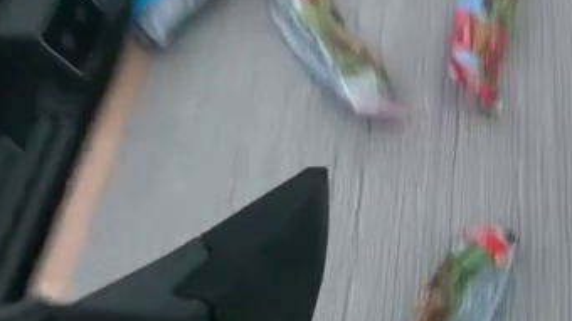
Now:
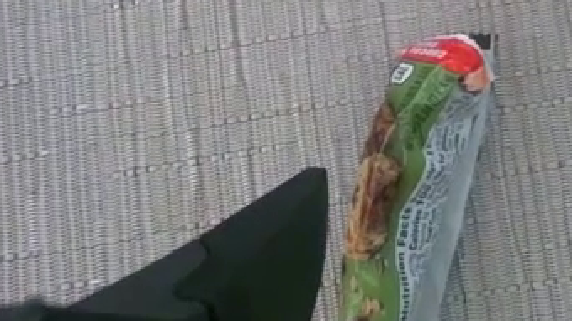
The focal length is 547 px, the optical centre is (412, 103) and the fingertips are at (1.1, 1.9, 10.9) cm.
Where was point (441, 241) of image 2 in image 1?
out of view
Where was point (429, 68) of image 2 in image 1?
[475, 245]
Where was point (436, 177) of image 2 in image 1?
[466, 317]
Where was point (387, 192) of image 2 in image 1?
[436, 316]
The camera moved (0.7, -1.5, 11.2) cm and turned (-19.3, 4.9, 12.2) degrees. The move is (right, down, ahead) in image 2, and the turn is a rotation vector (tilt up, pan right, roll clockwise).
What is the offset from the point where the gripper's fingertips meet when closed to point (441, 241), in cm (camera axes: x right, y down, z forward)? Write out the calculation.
Same point in image 1: out of view, so can't triangulate
Depth by eye ≈ 15.6 cm
Right of the camera = (x − centre x) × depth / focal length = (441 − 412) × 15.6 / 547 = 0.8 cm
Down from the camera = (y − centre y) × depth / focal length = (241 − 103) × 15.6 / 547 = 3.9 cm
Offset = (right, down, depth) − fingertips = (0.8, 3.9, 15.6) − (1.1, 1.9, 10.9) = (-0.3, 2.0, 4.7) cm
Between the fingers? no
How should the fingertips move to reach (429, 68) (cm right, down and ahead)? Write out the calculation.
Same point in image 1: (475, 245)
Lens distortion: small, but the point shifts too little to triangulate reliably
Depth by eye ≈ 15.0 cm
Right of the camera = (x − centre x) × depth / focal length = (429 − 412) × 15.0 / 547 = 0.5 cm
Down from the camera = (y − centre y) × depth / focal length = (68 − 103) × 15.0 / 547 = -1.0 cm
Offset = (right, down, depth) − fingertips = (0.5, -1.0, 15.0) − (1.1, 1.9, 10.9) = (-0.6, -2.9, 4.1) cm
Between the fingers? no
